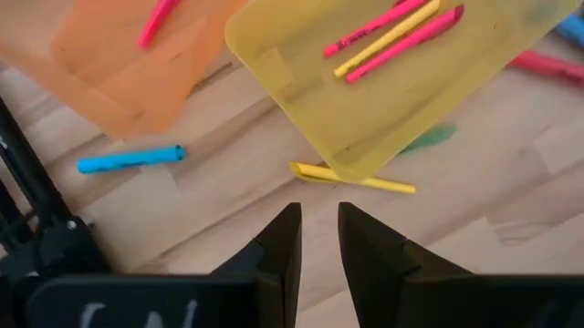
**Which way must the yellow marker near x=385, y=185 move, left or right in the image, to line up with the gripper?
[1] left
[2] right**
[1]

**Please state how far the blue marker near x=128, y=159 has to travel left/right, up/down and forward/back, in directions relative to the camera, to get to the yellow marker near x=385, y=185.
[1] 28.3 centimetres left, then 2.8 centimetres up, then 0.8 centimetres back
[2] 28.3 centimetres right, then 2.8 centimetres down, then 0.8 centimetres back
[3] 28.3 centimetres left, then 2.8 centimetres down, then 0.8 centimetres back
[4] 28.3 centimetres right, then 2.8 centimetres up, then 0.8 centimetres back**
[2]

**With respect to the pink marker near x=157, y=21, is the yellow marker near x=385, y=185 on the right or the left as seen in the photo?
[1] right
[2] left**
[1]

